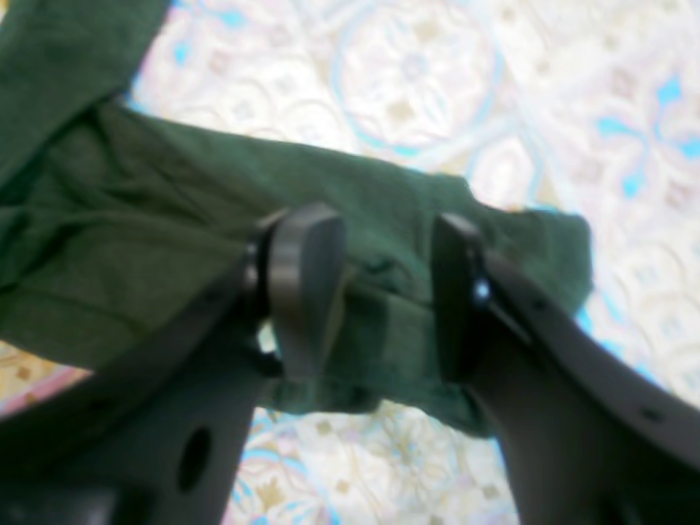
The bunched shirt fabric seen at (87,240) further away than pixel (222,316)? Yes.
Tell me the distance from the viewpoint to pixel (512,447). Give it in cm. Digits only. 8.1
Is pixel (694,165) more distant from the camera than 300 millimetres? No.
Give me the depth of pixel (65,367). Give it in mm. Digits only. 236
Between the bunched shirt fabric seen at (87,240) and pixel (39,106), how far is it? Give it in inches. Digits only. 3.1
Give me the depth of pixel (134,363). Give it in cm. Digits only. 6.7
